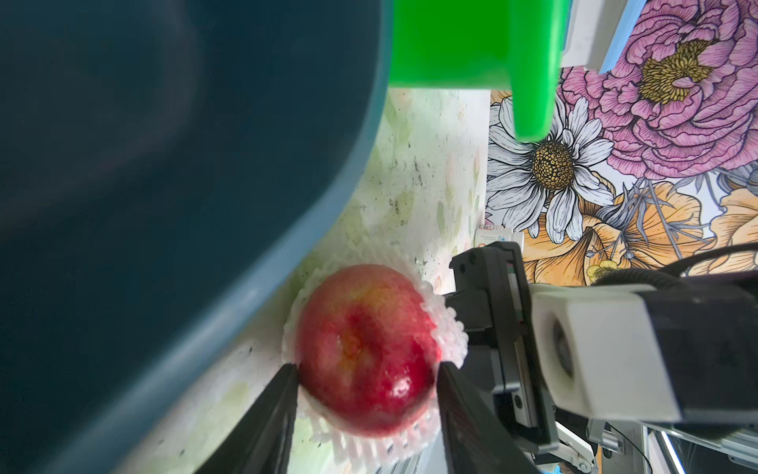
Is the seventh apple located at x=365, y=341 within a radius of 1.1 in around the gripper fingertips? yes
